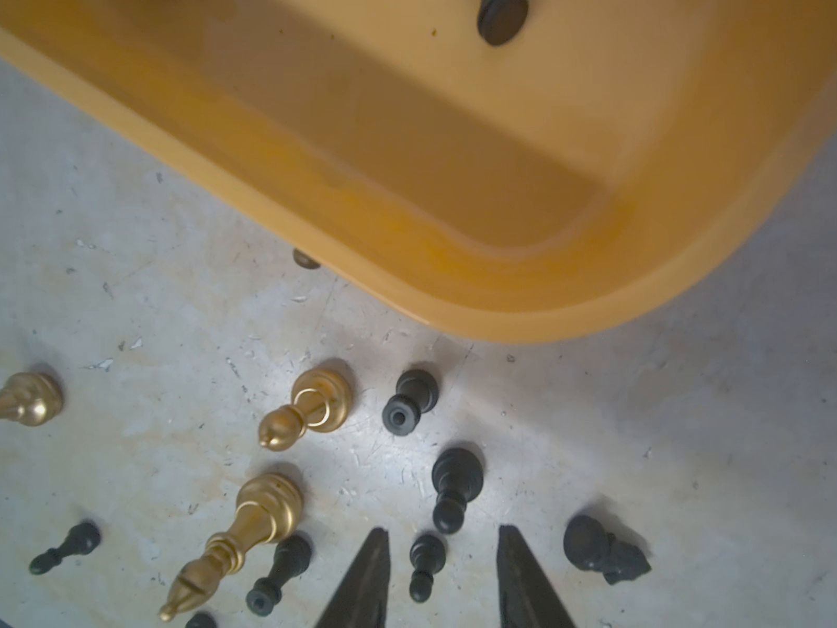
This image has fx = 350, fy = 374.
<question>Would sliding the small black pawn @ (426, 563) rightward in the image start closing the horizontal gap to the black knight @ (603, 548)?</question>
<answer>yes</answer>
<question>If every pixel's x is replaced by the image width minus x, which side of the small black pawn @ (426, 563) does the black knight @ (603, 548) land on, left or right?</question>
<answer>left</answer>
